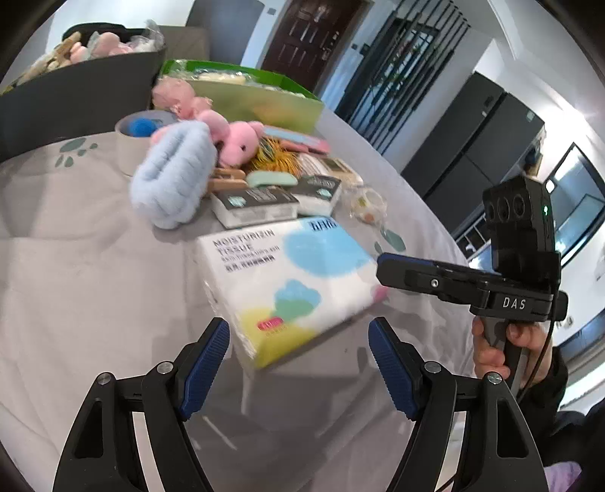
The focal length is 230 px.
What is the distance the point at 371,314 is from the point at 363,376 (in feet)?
0.186

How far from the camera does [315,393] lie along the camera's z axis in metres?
0.131

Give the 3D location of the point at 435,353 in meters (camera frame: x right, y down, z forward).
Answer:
(0.138, 0.097, 0.194)

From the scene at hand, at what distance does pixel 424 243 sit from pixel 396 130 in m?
2.477

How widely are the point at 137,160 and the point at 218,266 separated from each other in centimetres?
14.3

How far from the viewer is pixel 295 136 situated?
279 millimetres

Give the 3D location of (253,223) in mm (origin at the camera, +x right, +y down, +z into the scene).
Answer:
(-37, -28, 182)

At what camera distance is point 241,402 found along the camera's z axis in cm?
11.1

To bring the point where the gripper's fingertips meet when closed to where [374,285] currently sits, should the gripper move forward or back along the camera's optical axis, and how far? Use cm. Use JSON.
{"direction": "forward", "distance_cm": 5.1}

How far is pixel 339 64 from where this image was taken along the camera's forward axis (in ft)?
7.087

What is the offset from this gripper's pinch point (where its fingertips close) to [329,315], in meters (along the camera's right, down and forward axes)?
(0.019, 0.003, 0.019)

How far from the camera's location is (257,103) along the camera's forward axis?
0.892 feet

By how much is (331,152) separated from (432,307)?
29.1cm

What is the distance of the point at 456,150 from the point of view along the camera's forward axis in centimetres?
166.2

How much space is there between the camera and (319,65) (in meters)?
2.166

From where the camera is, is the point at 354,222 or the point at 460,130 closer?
the point at 354,222

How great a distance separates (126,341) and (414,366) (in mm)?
148

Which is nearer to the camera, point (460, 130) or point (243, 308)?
point (243, 308)

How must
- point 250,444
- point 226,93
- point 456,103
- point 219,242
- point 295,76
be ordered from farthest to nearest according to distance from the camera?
point 295,76 → point 456,103 → point 226,93 → point 219,242 → point 250,444

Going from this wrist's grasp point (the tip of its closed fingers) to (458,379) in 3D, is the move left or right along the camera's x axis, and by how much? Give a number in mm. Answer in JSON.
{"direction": "right", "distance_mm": 60}

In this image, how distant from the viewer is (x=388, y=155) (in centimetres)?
237.2

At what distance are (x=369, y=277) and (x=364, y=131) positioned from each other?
8.473ft

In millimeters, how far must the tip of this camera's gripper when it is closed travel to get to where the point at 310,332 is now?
15

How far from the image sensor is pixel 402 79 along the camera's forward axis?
5.659ft

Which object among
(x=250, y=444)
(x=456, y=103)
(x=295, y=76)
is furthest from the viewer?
(x=295, y=76)

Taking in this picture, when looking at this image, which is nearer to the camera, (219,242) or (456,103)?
(219,242)

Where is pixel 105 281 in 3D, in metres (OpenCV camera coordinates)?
(-0.130, 0.016, 0.114)
